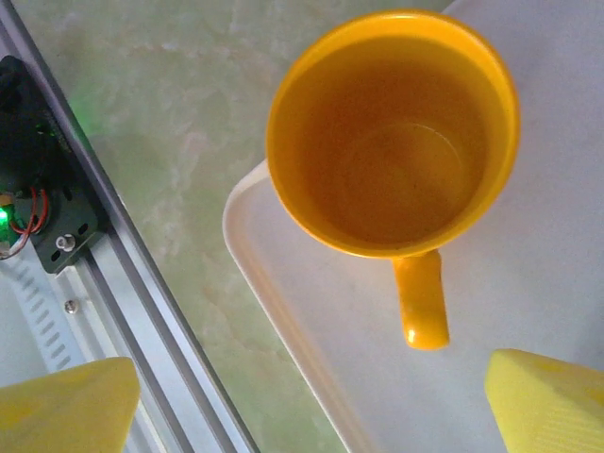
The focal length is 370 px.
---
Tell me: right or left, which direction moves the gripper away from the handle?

Left

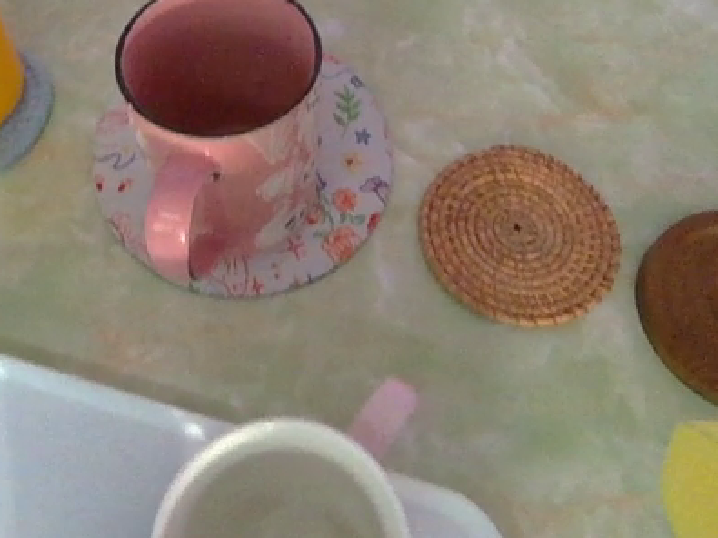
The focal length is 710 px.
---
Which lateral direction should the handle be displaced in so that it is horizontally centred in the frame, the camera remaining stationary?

Right

